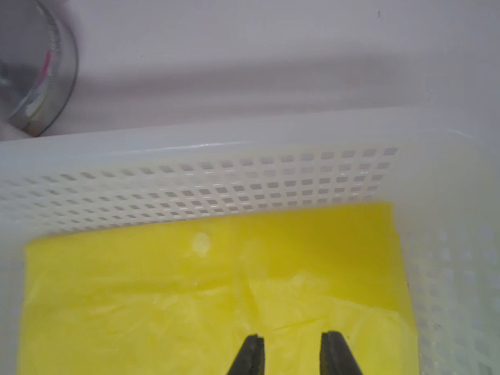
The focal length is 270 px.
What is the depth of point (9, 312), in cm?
20.2
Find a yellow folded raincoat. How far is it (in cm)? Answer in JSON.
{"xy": [161, 312], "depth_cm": 19.8}
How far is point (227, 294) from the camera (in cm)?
19.9
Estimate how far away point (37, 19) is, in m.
0.252
